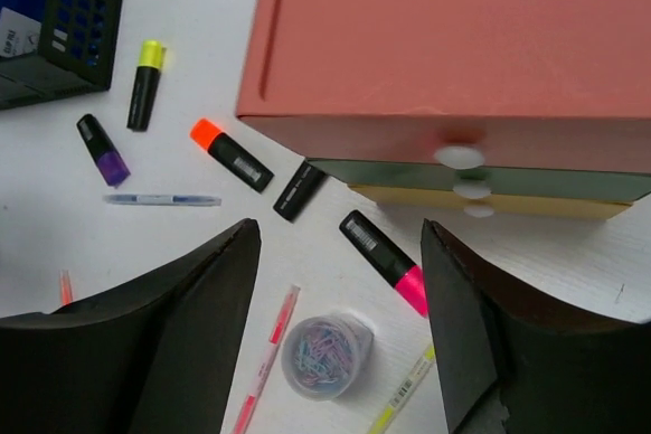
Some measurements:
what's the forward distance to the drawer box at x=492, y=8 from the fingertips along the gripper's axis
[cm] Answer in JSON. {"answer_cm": 6.9}
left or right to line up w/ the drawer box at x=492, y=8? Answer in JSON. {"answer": "right"}
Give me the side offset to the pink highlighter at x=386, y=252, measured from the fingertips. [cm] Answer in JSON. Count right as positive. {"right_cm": 2.9}
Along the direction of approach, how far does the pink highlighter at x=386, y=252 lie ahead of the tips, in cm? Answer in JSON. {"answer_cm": 10.3}
